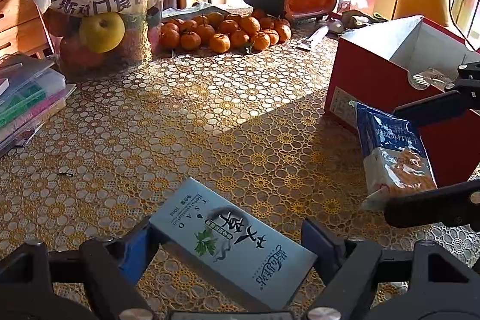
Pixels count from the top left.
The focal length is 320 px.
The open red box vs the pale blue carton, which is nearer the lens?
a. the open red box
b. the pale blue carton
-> b
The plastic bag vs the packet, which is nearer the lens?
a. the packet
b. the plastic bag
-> a
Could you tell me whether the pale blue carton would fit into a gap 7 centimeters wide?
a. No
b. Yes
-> b
